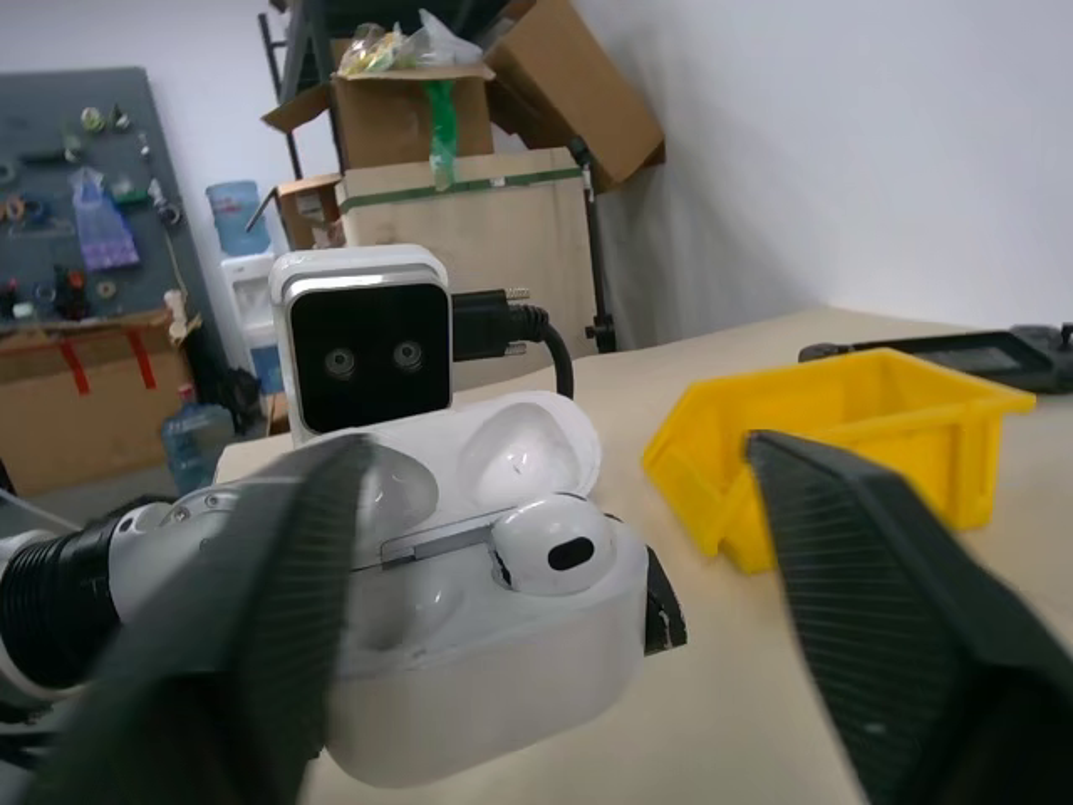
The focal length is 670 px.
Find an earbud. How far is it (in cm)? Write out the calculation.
Location: (554, 545)
Opposite edges: (492, 545), (612, 545)
Size in the image = 612 - 492 = 120 px
True size ≈ 1.8 cm
Depth = focal length * true size / size in the image = 670 * 1.8 / 120 = 10.1 cm
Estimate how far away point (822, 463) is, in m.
0.081
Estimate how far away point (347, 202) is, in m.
0.966
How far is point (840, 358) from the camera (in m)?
0.449
